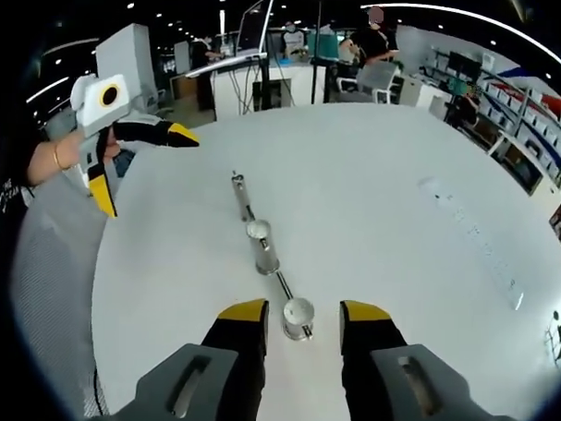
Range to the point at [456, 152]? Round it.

About 38 centimetres.

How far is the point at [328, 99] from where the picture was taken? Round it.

About 203 centimetres.

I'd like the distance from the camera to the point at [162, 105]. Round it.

About 317 centimetres.

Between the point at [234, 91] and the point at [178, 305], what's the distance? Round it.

About 193 centimetres.

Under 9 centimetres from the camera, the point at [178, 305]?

No.

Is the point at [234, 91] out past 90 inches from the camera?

No.

